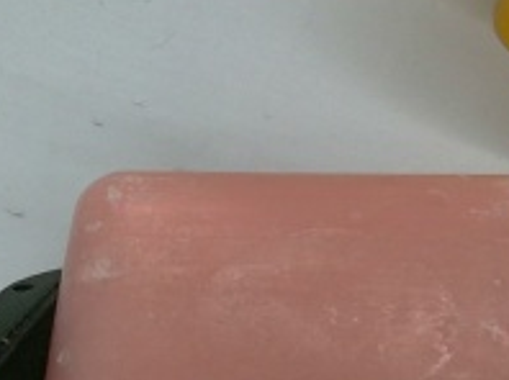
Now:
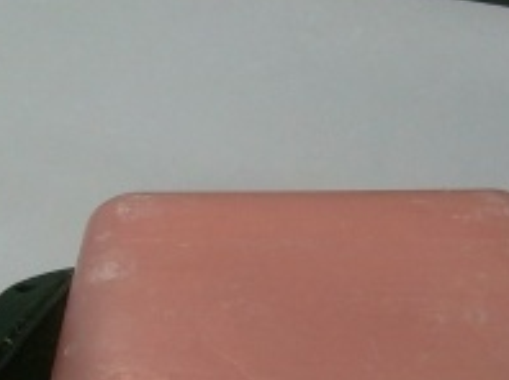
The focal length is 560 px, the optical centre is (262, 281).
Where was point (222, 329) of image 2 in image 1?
moved
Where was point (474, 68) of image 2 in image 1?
out of view
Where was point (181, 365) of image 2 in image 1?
moved
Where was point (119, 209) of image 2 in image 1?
moved
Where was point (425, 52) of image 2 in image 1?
out of view
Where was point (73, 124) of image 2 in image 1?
out of view
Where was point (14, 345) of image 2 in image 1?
on the gripper
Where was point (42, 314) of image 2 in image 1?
on the gripper
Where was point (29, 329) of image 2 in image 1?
on the gripper
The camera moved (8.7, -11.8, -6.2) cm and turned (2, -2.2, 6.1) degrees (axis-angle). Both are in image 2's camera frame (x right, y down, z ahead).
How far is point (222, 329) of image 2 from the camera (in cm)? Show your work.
Match in image 1: it moved, so can't triangulate
Depth by eye ≈ 7.5 cm
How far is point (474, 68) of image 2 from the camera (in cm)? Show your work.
Match in image 1: out of view, so can't triangulate
Depth by eye ≈ 26.6 cm
